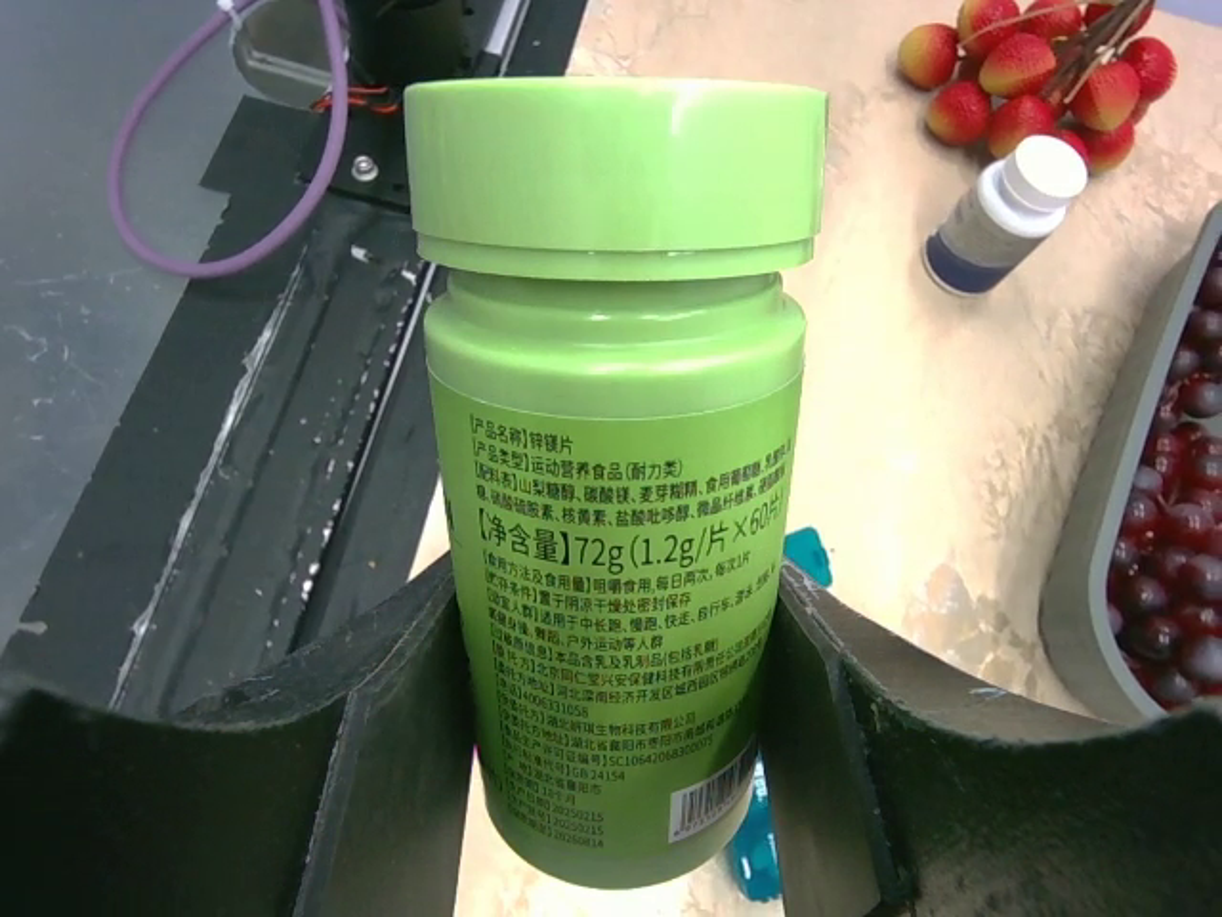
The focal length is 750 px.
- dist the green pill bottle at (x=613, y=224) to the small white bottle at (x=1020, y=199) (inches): 15.4
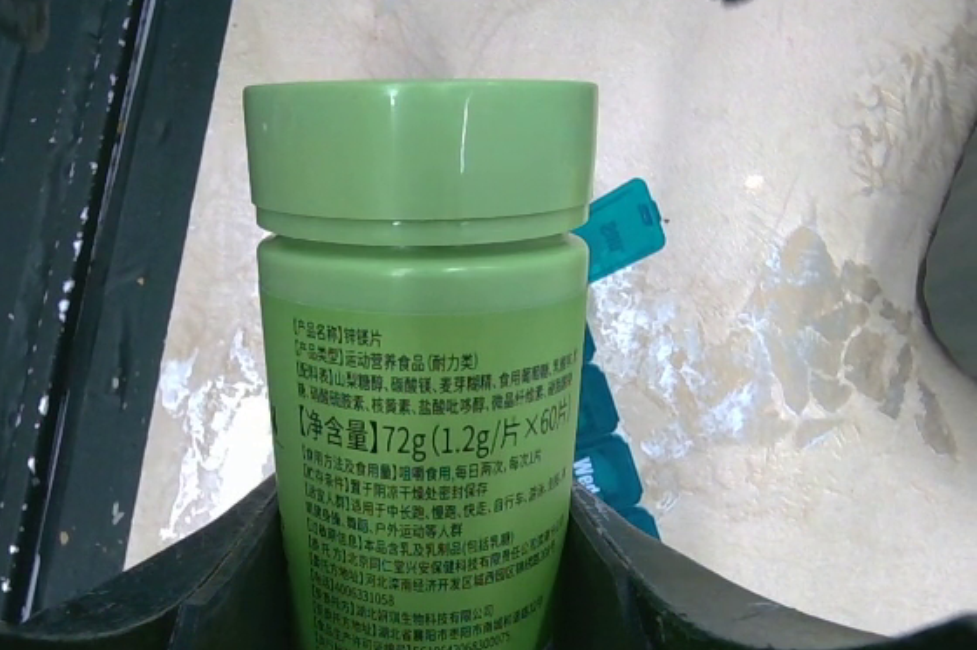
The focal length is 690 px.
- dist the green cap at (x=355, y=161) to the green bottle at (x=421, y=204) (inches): 0.4
